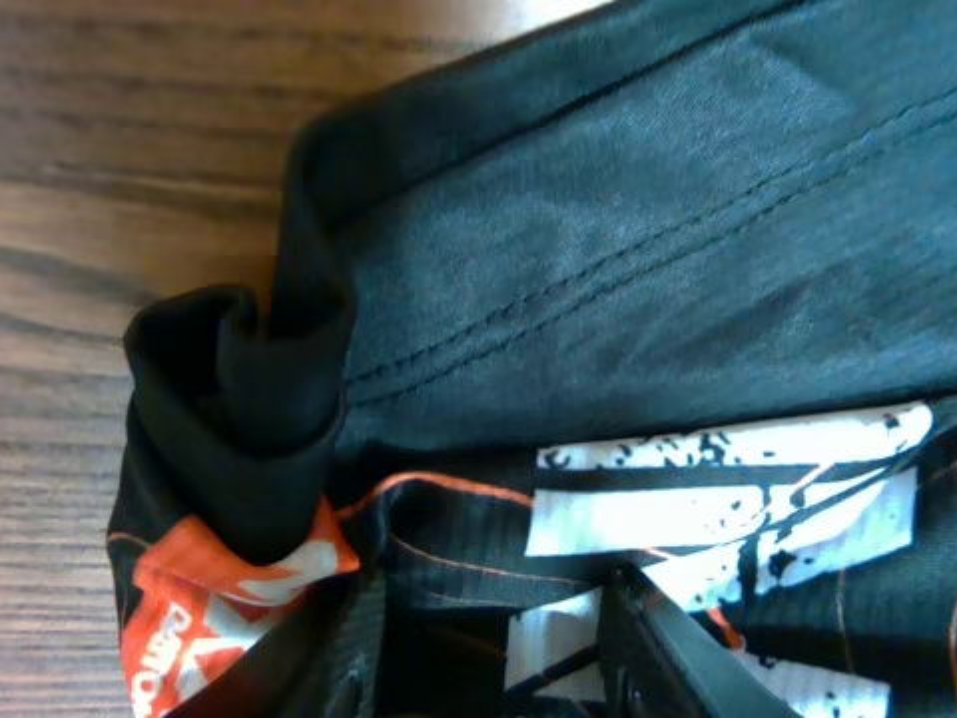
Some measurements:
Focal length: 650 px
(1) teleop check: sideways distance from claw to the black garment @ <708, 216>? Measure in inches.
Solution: Best guess: 1.1 in to the right.
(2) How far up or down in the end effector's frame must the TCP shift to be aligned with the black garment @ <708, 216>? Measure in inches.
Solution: The gripper should go 2.1 in up.
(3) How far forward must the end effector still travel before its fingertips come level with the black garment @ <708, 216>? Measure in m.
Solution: 0.008 m in the pointing direction.
